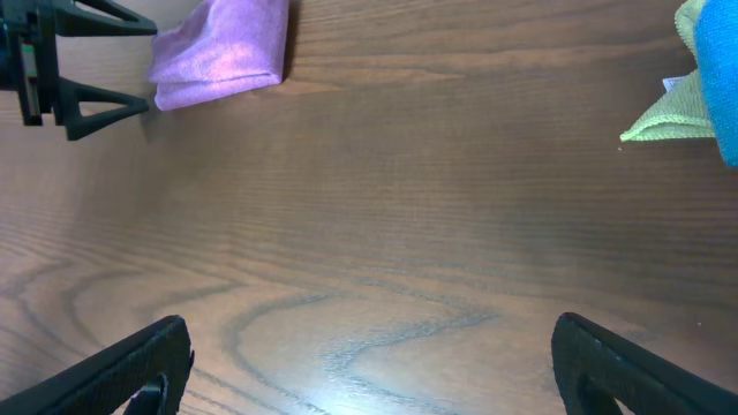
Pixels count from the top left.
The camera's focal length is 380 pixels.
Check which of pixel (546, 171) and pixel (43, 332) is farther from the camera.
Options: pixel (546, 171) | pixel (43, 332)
pixel (43, 332)
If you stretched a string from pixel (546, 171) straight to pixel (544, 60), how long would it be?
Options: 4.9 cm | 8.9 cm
8.9 cm
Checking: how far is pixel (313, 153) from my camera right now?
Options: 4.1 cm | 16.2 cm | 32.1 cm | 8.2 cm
32.1 cm
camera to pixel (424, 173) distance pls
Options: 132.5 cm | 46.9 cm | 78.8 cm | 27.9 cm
27.9 cm
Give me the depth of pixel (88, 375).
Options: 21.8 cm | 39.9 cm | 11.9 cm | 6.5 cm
6.5 cm
